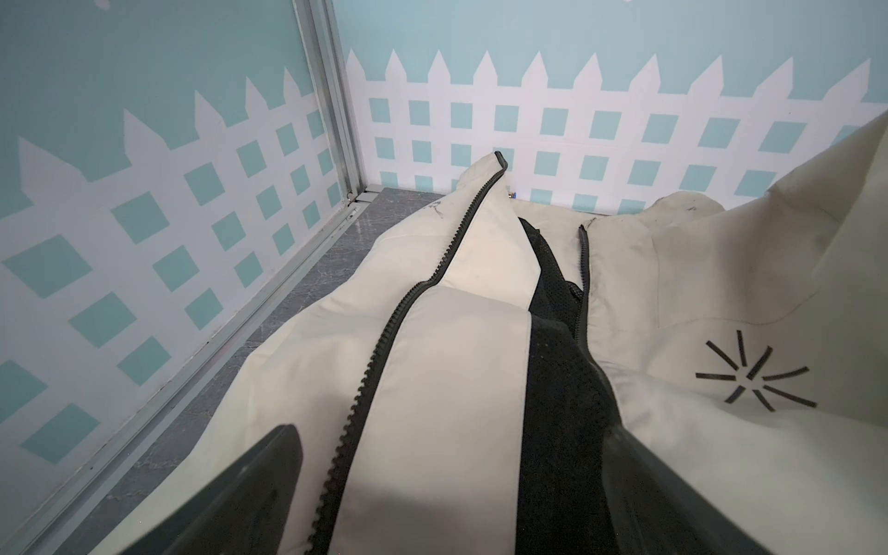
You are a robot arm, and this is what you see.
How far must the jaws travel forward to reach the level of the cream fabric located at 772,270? 4.6 inches.
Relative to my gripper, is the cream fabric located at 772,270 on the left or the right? Right.
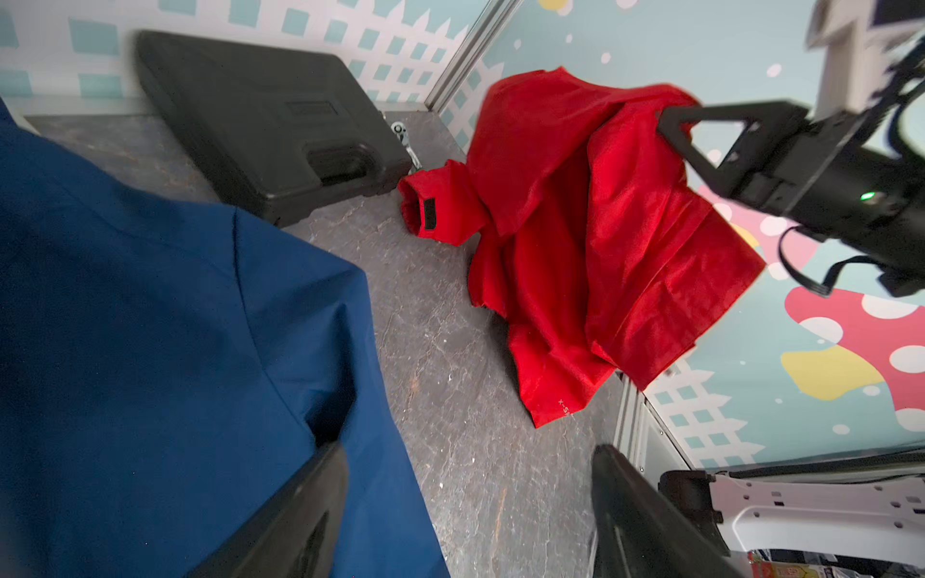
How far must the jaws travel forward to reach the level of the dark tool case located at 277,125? 12.2 inches.
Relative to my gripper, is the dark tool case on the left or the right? Left.
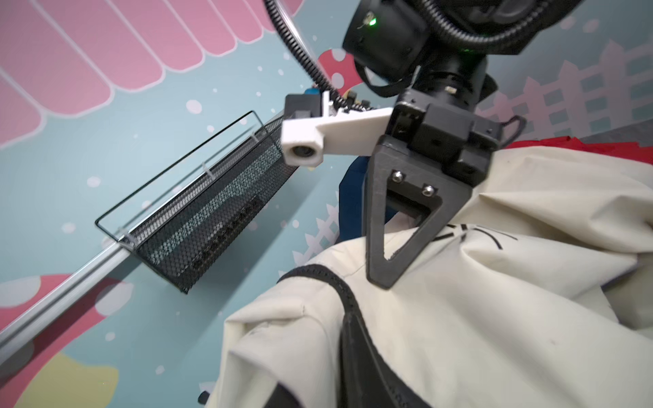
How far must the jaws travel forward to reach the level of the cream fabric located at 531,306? 0.4 inches.
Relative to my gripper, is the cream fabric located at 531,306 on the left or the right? Right.
